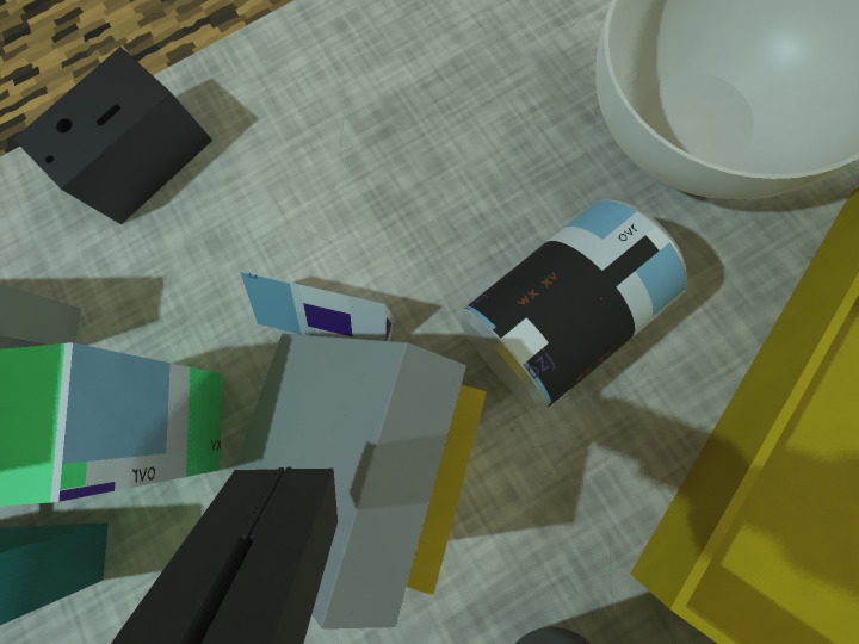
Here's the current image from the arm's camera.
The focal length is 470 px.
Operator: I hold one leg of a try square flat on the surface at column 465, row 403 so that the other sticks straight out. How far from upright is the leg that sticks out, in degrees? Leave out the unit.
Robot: 0
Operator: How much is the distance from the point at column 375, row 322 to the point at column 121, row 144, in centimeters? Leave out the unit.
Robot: 20.3
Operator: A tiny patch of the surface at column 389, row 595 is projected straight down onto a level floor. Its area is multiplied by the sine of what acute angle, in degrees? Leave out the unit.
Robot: 50
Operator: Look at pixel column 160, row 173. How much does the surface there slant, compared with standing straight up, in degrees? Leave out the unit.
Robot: 0
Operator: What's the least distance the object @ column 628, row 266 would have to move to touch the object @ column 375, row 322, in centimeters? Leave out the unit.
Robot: 4.4
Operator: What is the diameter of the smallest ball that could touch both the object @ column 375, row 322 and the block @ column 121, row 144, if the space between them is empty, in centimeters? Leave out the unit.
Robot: 12.0
